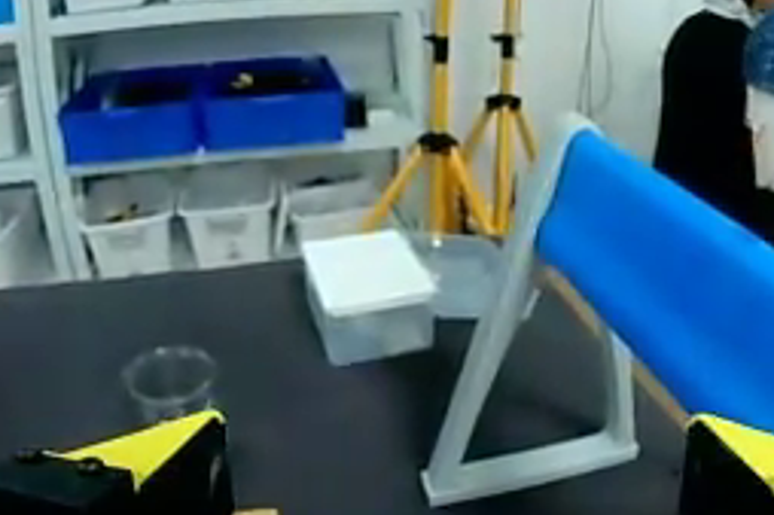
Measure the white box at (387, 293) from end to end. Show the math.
Real size ~ 11.1 cm
Opposite edges: (310, 307), (434, 286)
Size in the image = sqrt((434 - 310)**2 + (307 - 286)**2) = 126 px
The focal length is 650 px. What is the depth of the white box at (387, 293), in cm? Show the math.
Distance = focal length * real size / size in the image = 650 * 11.1 / 126 = 57.3 cm
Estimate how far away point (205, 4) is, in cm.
164.2
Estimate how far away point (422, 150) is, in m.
1.88
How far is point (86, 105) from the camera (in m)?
1.76
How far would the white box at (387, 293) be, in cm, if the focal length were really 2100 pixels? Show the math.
Distance = focal length * real size / size in the image = 2100 * 11.1 / 126 = 185.0 cm
